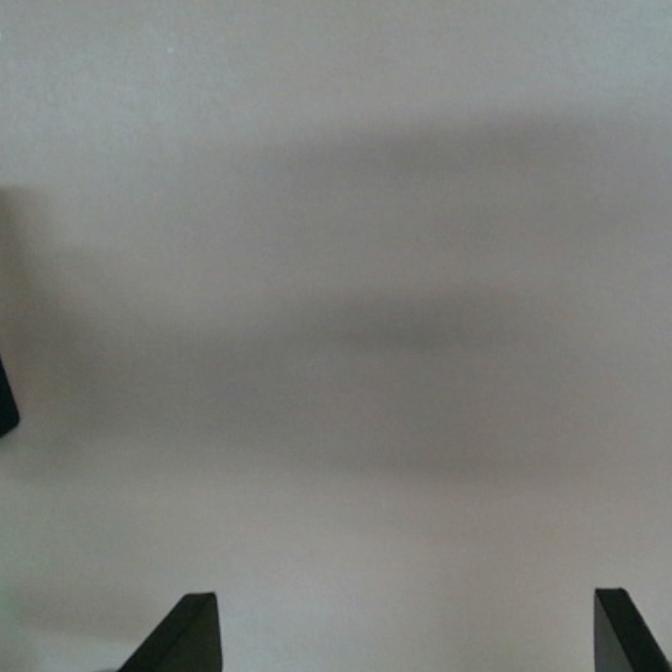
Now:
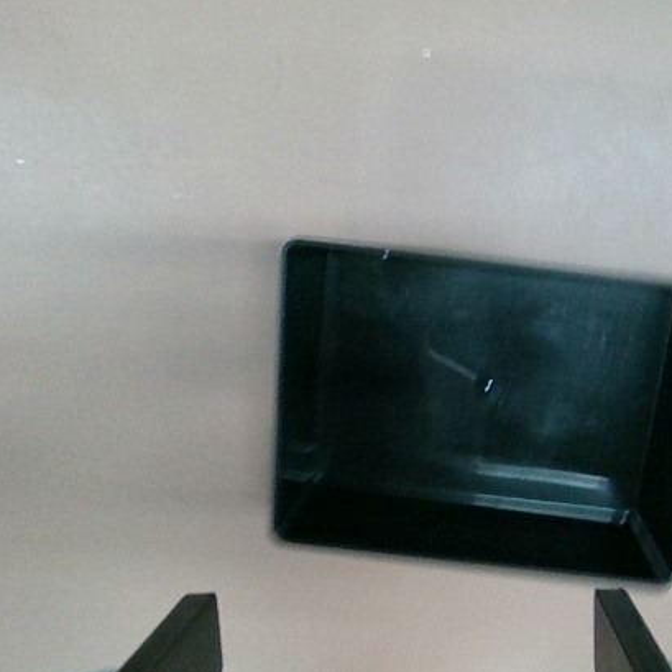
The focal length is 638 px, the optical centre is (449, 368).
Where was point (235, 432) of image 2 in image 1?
[283, 343]
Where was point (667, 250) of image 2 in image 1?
out of view
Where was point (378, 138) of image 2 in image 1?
out of view
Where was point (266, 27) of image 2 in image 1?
out of view
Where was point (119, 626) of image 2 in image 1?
[205, 552]
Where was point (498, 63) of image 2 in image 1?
out of view
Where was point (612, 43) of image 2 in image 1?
out of view
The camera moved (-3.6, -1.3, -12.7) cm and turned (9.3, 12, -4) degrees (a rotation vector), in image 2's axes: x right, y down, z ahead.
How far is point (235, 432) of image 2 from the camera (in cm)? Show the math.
Match in image 1: (283, 343)
Lens distortion: small
With the camera's turn undone = (283, 343) rotated by (-9.3, -12, 4) degrees = (127, 432)
Disparity in x = 127 - 235 = -108 px
Pixels from centre = 127 - 449 = -322 px
Depth = (focal length * move right - pixels from centre * move ahead) / disparity = (638 * (-3.6) - (-322) * (-12.7)) / (-108) = (-2296.8 - 4089.4) / (-108) = -6386.2 / (-108) = 59.1 cm
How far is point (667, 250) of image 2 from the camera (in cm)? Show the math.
Match in image 1: out of view, so can't triangulate
Estimated depth: about 53.4 cm
